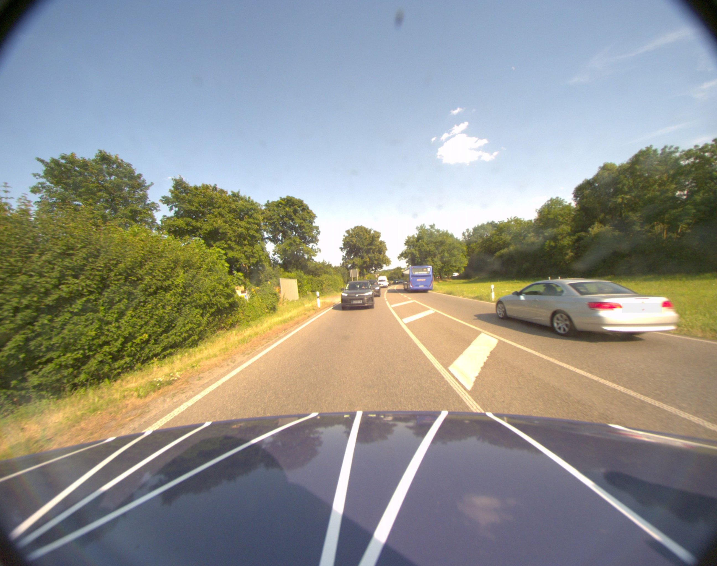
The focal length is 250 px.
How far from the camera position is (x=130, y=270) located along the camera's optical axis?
5309 millimetres

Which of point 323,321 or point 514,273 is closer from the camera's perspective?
point 323,321

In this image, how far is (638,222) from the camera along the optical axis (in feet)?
134

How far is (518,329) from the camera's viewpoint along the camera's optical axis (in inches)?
300

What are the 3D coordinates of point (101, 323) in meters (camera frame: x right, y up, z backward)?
(-4.67, -0.69, -4.56)

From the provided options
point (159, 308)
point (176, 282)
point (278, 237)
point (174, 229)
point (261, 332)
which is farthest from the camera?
point (278, 237)

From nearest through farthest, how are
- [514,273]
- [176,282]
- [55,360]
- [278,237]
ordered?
[55,360], [176,282], [278,237], [514,273]

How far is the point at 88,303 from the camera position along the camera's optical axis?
14.6ft

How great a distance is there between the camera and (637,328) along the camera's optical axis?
4321 millimetres

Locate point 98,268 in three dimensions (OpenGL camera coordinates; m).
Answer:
(-4.86, 0.32, -4.69)

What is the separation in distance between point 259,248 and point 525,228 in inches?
3140

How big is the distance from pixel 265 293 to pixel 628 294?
15.2 m

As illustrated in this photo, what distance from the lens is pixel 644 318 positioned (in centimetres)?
425

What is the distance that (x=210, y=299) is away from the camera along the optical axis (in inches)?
312

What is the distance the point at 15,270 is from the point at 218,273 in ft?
14.6

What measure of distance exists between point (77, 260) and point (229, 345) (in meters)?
4.19

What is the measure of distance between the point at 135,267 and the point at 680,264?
51016mm

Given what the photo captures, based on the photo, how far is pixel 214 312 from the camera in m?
8.19

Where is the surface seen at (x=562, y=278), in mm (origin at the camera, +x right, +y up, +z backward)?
(34146, 1273, -42461)

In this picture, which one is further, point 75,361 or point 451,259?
point 451,259

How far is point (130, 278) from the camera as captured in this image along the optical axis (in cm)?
525

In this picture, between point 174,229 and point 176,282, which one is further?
point 174,229

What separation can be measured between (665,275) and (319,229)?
148 feet
